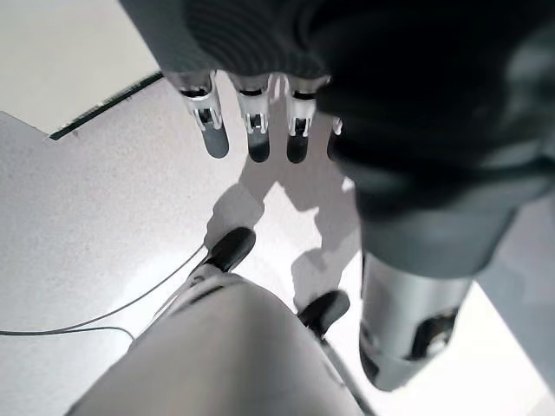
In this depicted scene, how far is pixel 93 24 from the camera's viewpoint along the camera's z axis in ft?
1.378

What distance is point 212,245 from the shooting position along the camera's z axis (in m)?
0.632

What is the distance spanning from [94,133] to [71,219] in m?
0.193

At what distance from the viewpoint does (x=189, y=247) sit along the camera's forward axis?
2.038 ft

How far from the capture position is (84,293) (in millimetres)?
582

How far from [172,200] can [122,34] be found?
312 mm

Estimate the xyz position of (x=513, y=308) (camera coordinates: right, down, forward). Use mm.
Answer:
(696, 233, 770)

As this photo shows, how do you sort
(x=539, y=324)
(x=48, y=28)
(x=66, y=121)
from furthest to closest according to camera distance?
(x=539, y=324)
(x=66, y=121)
(x=48, y=28)

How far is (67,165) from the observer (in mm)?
571

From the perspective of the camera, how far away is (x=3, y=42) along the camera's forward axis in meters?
0.358

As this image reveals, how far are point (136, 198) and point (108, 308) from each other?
254 millimetres

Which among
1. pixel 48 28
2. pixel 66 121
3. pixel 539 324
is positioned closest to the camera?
pixel 48 28

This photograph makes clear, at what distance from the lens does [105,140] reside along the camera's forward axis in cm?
58.4

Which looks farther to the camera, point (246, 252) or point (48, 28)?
point (246, 252)

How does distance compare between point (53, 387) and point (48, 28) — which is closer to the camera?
point (48, 28)

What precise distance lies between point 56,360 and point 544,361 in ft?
4.296

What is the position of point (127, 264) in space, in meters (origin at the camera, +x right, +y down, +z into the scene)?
(-0.325, 0.081, 0.596)

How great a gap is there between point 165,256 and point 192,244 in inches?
2.55

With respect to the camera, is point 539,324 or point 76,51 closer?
point 76,51

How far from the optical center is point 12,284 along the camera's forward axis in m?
0.554

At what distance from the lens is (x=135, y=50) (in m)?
0.520

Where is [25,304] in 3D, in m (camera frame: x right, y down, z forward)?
(-0.522, 0.161, 0.562)

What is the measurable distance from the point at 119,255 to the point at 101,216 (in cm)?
9.3
